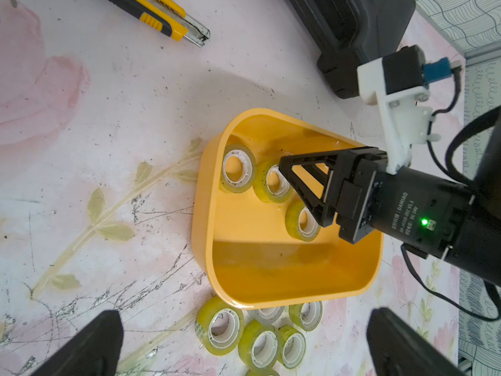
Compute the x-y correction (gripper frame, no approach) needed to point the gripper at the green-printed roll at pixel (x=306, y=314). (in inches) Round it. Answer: 3 in to the right, 8 in down
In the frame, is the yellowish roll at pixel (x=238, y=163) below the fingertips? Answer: No
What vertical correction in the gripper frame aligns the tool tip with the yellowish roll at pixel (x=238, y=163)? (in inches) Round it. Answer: 1 in down
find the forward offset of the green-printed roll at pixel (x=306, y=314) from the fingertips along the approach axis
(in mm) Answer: 165 mm
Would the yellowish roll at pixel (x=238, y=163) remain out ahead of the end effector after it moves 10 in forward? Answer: No
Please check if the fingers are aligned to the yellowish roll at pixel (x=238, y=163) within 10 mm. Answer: No
